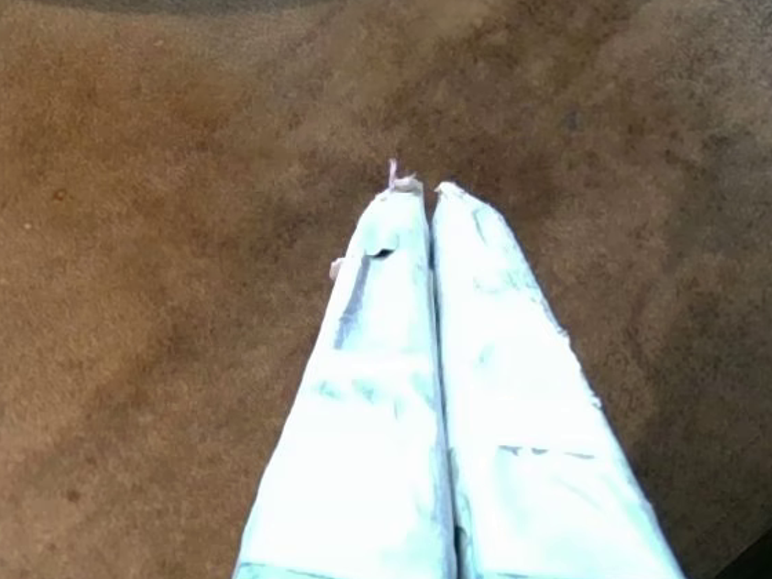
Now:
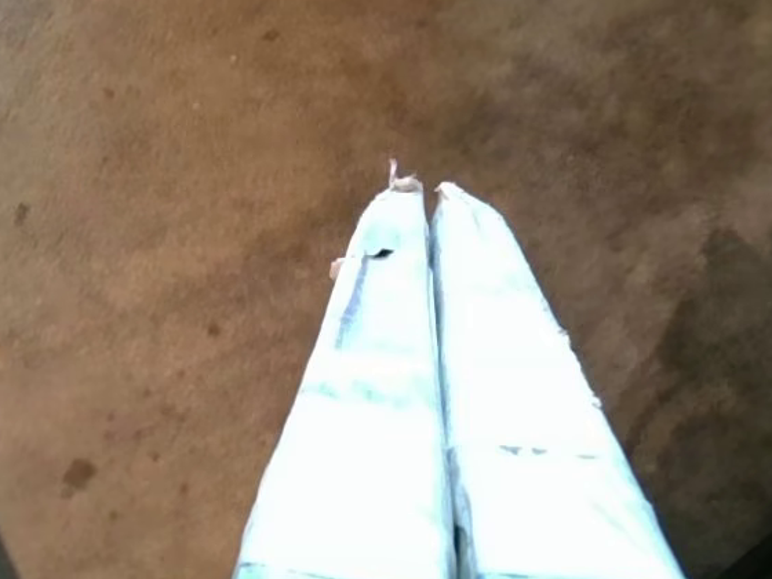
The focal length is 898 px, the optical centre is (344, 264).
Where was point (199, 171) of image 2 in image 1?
[21, 344]
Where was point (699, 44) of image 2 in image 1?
[477, 100]
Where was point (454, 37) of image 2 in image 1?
[237, 152]
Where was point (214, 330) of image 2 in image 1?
[73, 495]
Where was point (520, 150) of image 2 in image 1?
[328, 247]
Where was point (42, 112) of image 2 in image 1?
out of view
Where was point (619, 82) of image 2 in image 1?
[408, 155]
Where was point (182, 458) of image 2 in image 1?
out of view
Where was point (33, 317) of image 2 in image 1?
out of view
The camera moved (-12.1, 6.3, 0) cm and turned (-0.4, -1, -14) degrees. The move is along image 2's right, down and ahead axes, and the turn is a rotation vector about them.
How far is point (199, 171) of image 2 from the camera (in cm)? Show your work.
In image 1: (21, 344)
Lens distortion: small
With the camera's turn undone = (21, 344) rotated by (0.4, 1, 14) degrees = (30, 259)
Shift in x = 30 − 199 = -169 px
Pixels from centre = 30 − 344 = -314 px
Depth = (focal length × move right − pixels from centre × move ahead) ÷ shift = (898 × (-12.1) − (-314) × 0) ÷ (-169) = (-10865.8 − 0) ÷ (-169) = -10865.8 ÷ (-169) = 64.3 cm
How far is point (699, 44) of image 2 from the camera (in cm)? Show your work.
In image 1: (477, 100)
Lens distortion: small
With the camera's turn undone = (477, 100) rotated by (0.4, 1, 14) degrees = (530, 132)
Shift in x = 530 − 699 = -169 px
Pixels from centre = 530 − 344 = 186 px
Depth = (focal length × move right − pixels from centre × move ahead) ÷ shift = (898 × (-12.1) − 186 × 0) ÷ (-169) = (-10865.8 − 0) ÷ (-169) = -10865.8 ÷ (-169) = 64.3 cm
